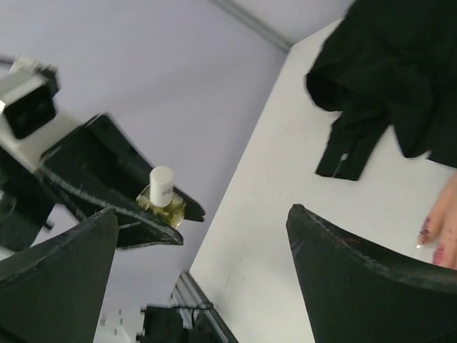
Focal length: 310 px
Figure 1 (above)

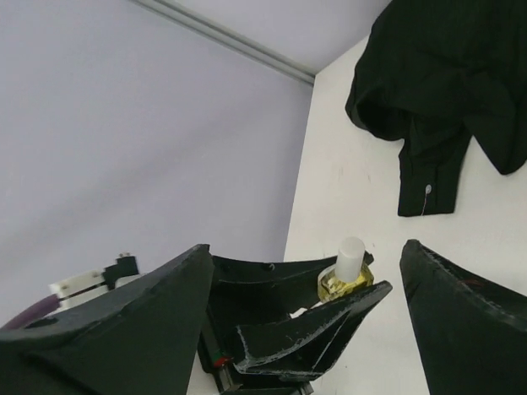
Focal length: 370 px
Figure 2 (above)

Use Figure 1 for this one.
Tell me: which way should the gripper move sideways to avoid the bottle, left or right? right
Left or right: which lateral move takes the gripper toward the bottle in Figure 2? right
